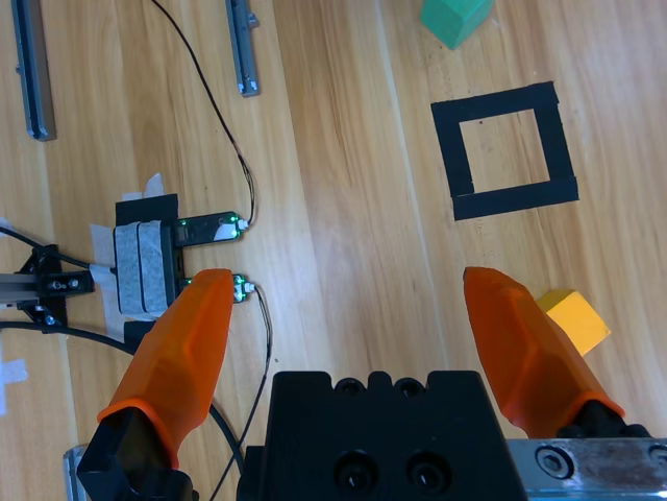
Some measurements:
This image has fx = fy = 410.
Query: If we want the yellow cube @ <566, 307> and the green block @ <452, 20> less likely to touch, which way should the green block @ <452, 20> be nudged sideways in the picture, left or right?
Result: left
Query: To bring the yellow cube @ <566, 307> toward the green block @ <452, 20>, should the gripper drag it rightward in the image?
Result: no
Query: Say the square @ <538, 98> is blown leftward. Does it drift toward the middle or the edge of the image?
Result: the middle
